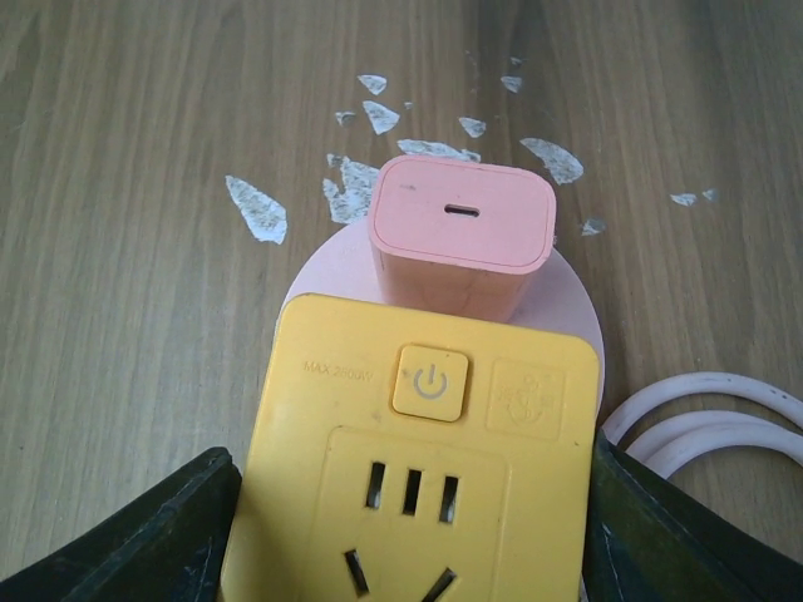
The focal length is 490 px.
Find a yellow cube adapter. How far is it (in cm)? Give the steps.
Pixel: (419, 464)
Edge pixels: (252, 446), (587, 481)
Span in pixels = √((587 - 252)² + (481 - 446)²) = 337 px
Physical span ≈ 5.7 cm
Depth = focal length × physical span / span in pixels = 490 × 5.7 / 337 = 8.3 cm
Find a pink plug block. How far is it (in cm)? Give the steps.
Pixel: (461, 231)
Edge pixels: (370, 225), (550, 251)
Span in pixels = √((550 - 370)² + (251 - 225)²) = 182 px
Physical span ≈ 4.1 cm
Depth = focal length × physical span / span in pixels = 490 × 4.1 / 182 = 11.0 cm
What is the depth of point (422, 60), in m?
0.211
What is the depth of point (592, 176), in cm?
19.4
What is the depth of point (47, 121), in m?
0.208
